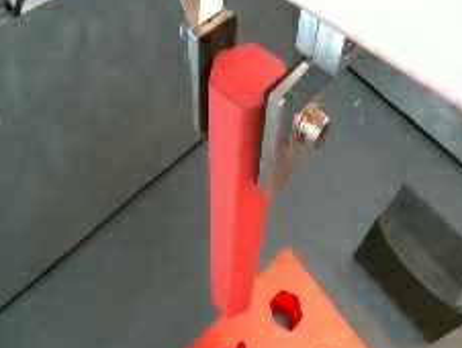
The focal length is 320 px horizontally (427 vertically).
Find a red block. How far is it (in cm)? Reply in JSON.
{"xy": [240, 76], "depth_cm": 13.1}
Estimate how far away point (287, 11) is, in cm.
54.0
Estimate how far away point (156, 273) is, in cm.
41.1
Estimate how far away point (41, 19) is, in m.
0.368
